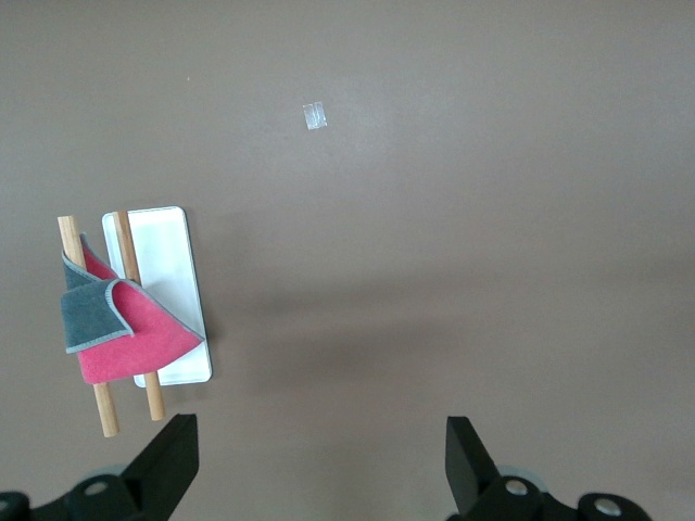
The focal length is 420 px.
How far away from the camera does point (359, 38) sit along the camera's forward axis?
0.52 m

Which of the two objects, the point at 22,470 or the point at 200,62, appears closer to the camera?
the point at 200,62

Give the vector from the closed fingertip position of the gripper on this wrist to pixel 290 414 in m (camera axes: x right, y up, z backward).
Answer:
(-0.076, -0.151, -0.436)

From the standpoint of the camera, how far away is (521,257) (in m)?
0.56

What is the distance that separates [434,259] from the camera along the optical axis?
56.4cm

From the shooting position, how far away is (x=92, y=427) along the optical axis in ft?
1.99

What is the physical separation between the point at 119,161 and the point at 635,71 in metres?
0.67

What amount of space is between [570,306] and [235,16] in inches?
22.72

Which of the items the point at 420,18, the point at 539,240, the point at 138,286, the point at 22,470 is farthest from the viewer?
the point at 22,470

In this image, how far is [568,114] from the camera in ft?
1.75

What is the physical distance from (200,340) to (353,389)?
0.22 metres

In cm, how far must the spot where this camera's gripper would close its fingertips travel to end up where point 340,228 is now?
40.9

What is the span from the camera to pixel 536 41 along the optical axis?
1.703ft

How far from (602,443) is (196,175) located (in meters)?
0.68

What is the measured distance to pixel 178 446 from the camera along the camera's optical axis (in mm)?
133

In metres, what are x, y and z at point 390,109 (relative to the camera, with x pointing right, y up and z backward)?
(0.050, 0.198, -0.533)

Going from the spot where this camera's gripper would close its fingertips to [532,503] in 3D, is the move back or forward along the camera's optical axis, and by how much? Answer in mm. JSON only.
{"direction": "back", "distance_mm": 66}

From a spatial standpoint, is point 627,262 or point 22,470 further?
point 22,470

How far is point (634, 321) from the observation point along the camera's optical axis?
57.6 centimetres

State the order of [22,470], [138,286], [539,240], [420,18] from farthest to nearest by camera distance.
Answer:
1. [22,470]
2. [539,240]
3. [420,18]
4. [138,286]

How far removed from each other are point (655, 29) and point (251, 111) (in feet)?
1.68

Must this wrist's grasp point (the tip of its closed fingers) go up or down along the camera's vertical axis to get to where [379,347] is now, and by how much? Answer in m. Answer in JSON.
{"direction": "down", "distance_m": 0.052}

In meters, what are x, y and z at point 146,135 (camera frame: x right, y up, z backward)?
(-0.265, 0.168, -0.540)

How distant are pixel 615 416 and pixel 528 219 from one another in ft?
1.03

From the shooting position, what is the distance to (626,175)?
21.44 inches

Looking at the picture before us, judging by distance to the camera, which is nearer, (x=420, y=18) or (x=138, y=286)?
(x=138, y=286)

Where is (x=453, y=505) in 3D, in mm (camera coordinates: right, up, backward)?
(153, -358, -622)
